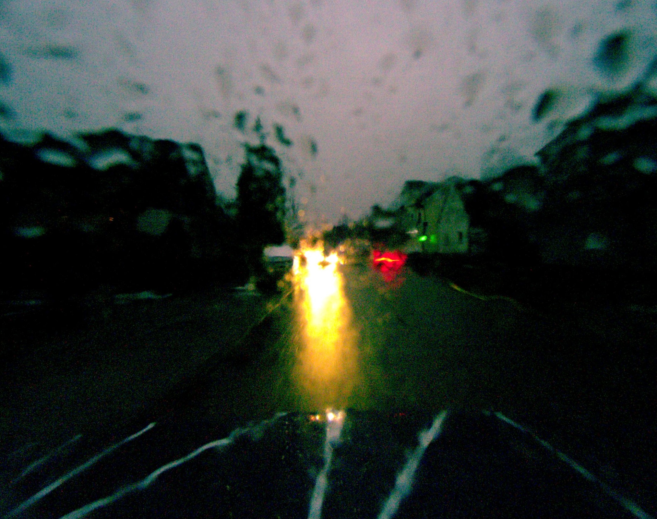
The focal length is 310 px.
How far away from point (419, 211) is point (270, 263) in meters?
37.8

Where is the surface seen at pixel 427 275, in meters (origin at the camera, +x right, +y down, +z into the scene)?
(6.44, 1.03, 19.94)

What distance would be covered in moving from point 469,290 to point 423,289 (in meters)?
1.80

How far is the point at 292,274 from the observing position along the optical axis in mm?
16243

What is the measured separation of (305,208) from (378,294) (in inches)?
516

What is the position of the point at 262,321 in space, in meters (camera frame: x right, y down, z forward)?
(-1.61, 1.50, 7.73)

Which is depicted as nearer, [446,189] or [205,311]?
[205,311]

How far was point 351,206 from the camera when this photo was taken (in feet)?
105

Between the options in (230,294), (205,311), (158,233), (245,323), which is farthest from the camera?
(158,233)

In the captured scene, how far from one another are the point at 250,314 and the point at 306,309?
1.61m

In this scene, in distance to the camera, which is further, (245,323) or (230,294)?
(230,294)

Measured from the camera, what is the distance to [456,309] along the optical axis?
8.48m

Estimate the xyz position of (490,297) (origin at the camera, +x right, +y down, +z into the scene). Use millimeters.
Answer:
(5495, 1281, 10370)

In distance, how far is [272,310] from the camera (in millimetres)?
9070

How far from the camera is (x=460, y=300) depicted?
10.2 m

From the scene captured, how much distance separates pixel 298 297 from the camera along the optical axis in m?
11.6

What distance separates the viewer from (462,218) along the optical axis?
3582cm

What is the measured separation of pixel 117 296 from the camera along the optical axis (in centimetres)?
1069

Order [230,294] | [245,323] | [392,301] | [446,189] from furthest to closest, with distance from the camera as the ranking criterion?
[446,189]
[230,294]
[392,301]
[245,323]

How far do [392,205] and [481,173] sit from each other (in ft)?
66.1

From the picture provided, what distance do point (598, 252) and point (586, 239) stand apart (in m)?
1.20

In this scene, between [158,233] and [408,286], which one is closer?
[408,286]

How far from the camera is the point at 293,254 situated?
56.6 feet
